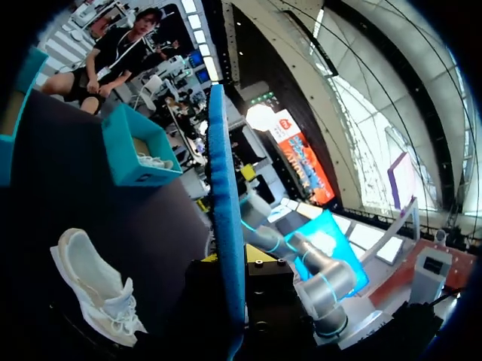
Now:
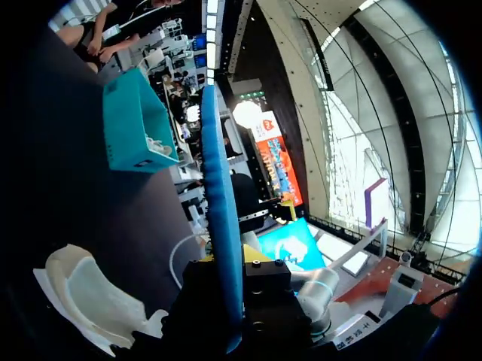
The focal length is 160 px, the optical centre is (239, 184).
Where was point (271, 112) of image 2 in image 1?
[285, 110]
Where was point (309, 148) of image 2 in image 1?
[329, 139]
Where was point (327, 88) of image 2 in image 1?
[332, 74]
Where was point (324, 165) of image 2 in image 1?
[349, 153]
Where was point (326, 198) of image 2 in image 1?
[356, 187]
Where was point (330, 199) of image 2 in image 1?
[361, 187]
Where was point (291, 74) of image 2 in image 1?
[293, 68]
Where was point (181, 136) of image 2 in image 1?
[195, 150]
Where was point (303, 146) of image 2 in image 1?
[323, 138]
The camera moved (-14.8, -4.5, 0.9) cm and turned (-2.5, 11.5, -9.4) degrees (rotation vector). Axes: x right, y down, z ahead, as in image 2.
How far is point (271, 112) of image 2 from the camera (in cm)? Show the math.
In image 1: (285, 110)
Lens distortion: too large to triangulate
Estimated depth ≈ 602.3 cm
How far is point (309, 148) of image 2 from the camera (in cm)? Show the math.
In image 1: (329, 139)
Lens distortion: too large to triangulate
Estimated depth ≈ 546.9 cm
